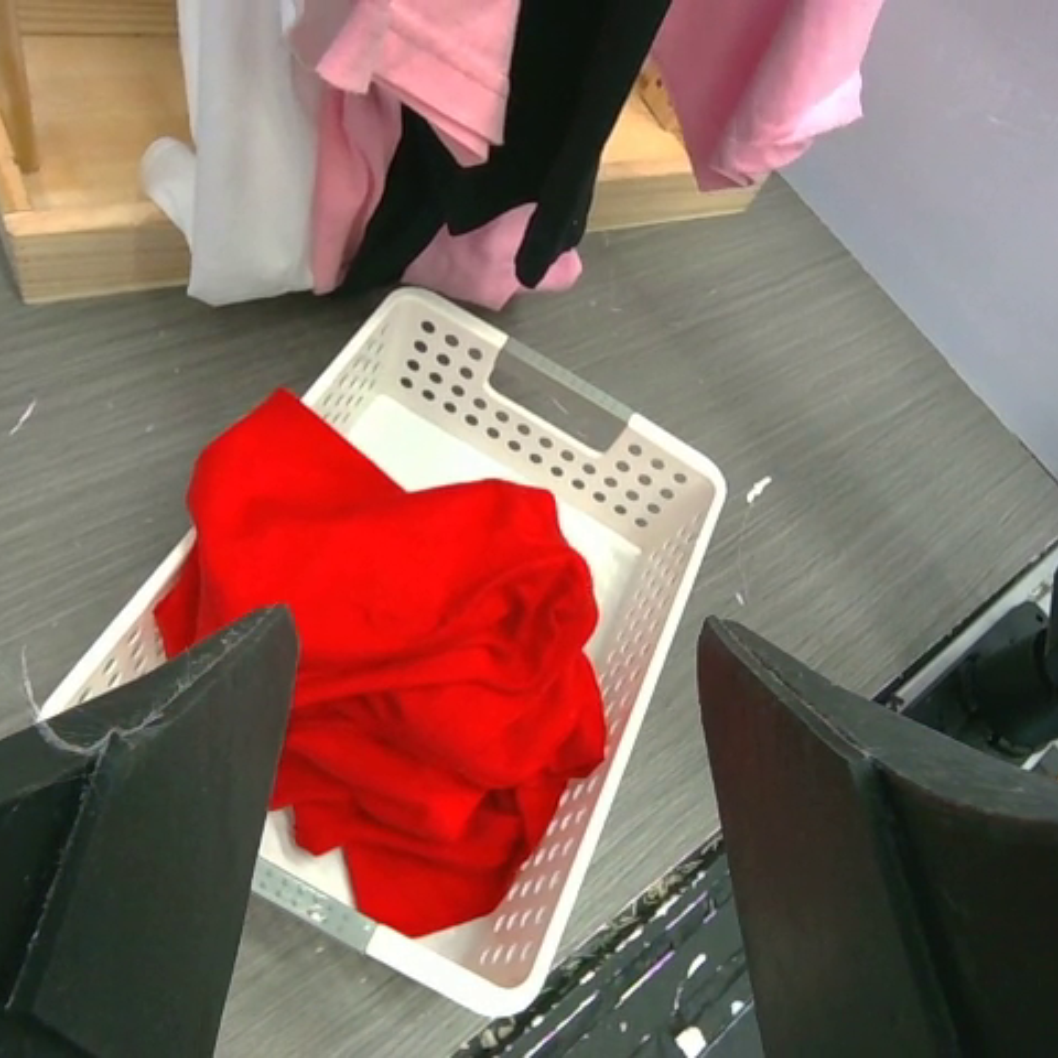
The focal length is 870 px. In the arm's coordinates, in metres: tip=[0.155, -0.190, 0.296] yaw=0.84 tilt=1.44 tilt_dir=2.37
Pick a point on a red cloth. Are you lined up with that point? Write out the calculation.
Red cloth: at (446, 717)
Spot straight below the gripper: (299, 892)
Error right in the picture ~ 0.036 m
Error up in the picture ~ 0.050 m
Picture right, in the arm's axes = (cos(yaw), sin(yaw)) = (cos(0.84), sin(0.84)) = (0.667, 0.745)
Picture up, in the arm's axes = (-sin(yaw), cos(yaw)) = (-0.745, 0.667)
Move = error right * picture right + error up * picture up = 0.036 * (0.667, 0.745) + 0.050 * (-0.745, 0.667) = (-0.013, 0.060) m
Goal = tip + move = (0.155, -0.190) + (-0.013, 0.060) = (0.142, -0.130) m
Distance to move = sqrt((-0.013)**2 + 0.060**2) = 0.061 m
Lined up (within 0.02 m)? 0.061 >= 0.02, so no
